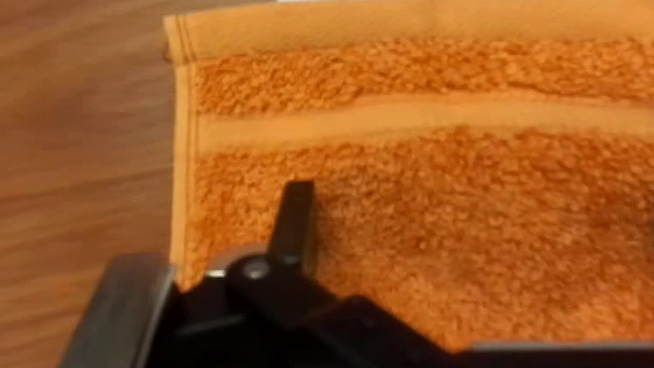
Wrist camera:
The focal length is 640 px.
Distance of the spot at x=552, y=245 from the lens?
Roughly 6.4 inches.
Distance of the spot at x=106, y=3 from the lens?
Roughly 8.4 inches.
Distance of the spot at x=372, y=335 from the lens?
Roughly 3.6 inches.
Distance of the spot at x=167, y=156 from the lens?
Roughly 8.0 inches.
